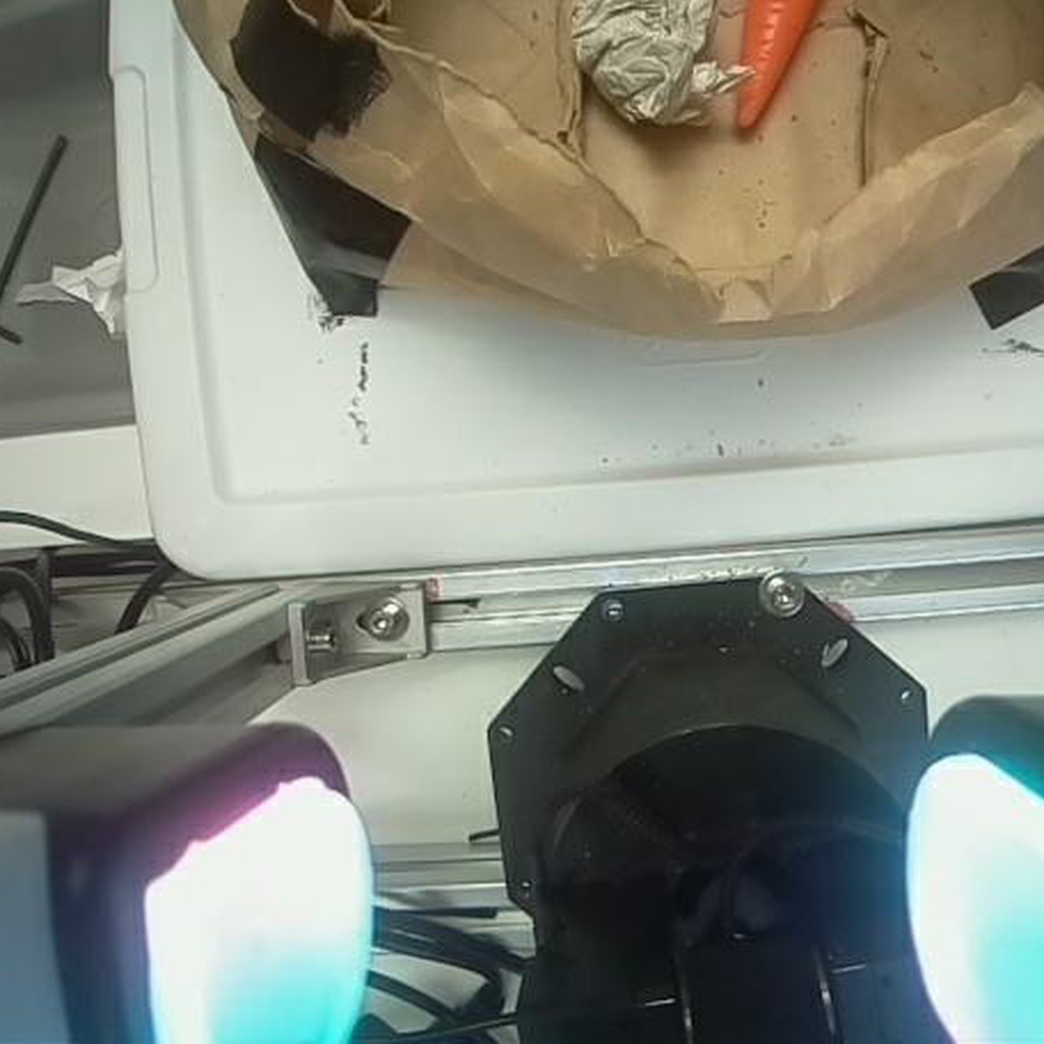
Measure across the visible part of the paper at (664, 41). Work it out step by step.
True span ≈ 4.3 cm
Edges: (585, 70), (712, 24)
Span in pixels = sqrt((712 - 585)^2 + (70 - 24)^2) = 135 px
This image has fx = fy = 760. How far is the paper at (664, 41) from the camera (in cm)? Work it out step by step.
Depth = focal length * true span / span in pixels = 760 * 4.3 / 135 = 24.2 cm
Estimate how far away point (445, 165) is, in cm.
15.5
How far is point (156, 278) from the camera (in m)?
0.26
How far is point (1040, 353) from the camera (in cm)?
27.1
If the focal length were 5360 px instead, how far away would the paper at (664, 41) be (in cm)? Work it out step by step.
Depth = focal length * true span / span in pixels = 5360 * 4.3 / 135 = 170.7 cm
